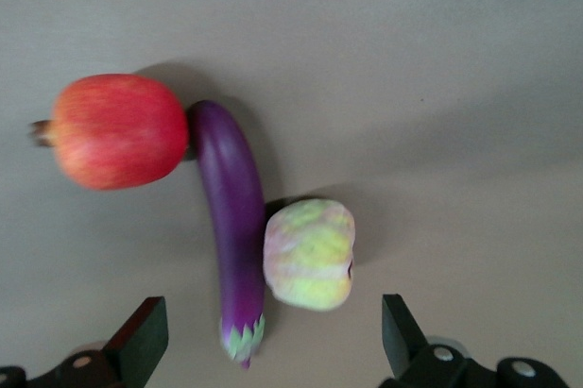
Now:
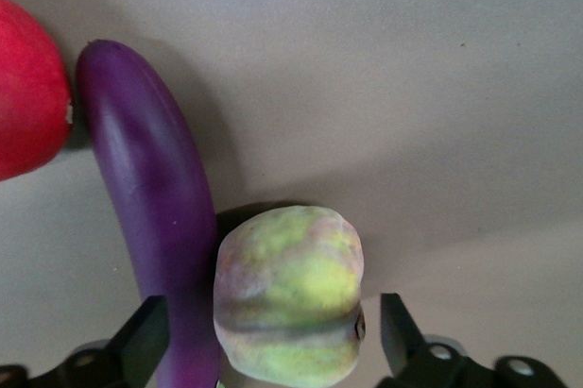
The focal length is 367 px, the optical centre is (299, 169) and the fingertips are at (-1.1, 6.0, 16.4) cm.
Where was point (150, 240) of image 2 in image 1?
[227, 217]
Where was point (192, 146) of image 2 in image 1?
[253, 164]
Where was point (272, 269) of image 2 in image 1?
[300, 235]
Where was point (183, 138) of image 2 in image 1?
[248, 158]
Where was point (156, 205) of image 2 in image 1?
[232, 197]
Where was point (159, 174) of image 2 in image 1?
[234, 179]
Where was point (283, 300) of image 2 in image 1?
[306, 252]
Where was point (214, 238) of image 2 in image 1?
[264, 217]
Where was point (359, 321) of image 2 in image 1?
[351, 268]
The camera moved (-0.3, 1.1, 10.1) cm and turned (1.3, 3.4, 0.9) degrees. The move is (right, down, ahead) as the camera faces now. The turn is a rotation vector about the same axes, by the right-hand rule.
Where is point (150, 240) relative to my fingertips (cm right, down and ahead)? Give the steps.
In image 1: (227, 217)
Lens distortion: small
Without the rotation = (227, 217) rotated by (-1.3, -3.4, -0.9) degrees = (205, 228)
Shift in x = 205 - 150 = 55 px
Pixels from centre = 205 - 299 = -94 px
Depth = (focal length × move right - pixels from centre × move ahead) / shift = (367 × (-0.3) - (-94) × 10.1) / 55 = (-110.1 - (-949.4)) / 55 = 839.3 / 55 = 15.3 cm
Right of the camera = (x - centre x) × depth / focal length = (150 - 299) × 15.3 / 367 = -6.2 cm
Down from the camera = (y - centre y) × depth / focal length = (240 - 169) × 15.3 / 367 = 3.0 cm
Offset = (right, down, depth) - fingertips = (-6.2, 3.0, 15.3) - (-1.1, 6.0, 16.4) = (-5.1, -3.0, -1.1) cm
Would closing now pinch that exact spot? no
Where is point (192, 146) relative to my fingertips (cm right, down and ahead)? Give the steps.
In image 1: (253, 164)
Lens distortion: small
Without the rotation = (253, 164) rotated by (-1.3, -3.4, -0.9) degrees = (231, 173)
Shift in x = 231 - 192 = 39 px
Pixels from centre = 231 - 299 = -68 px
Depth = (focal length × move right - pixels from centre × move ahead) / shift = (367 × (-0.3) - (-68) × 10.1) / 39 = (-110.1 - (-686.8)) / 39 = 576.7 / 39 = 14.8 cm
Right of the camera = (x - centre x) × depth / focal length = (192 - 299) × 14.8 / 367 = -4.3 cm
Down from the camera = (y - centre y) × depth / focal length = (146 - 169) × 14.8 / 367 = -0.9 cm
Offset = (right, down, depth) - fingertips = (-4.3, -0.9, 14.8) - (-1.1, 6.0, 16.4) = (-3.2, -6.9, -1.6) cm
Would closing now pinch that exact spot? no
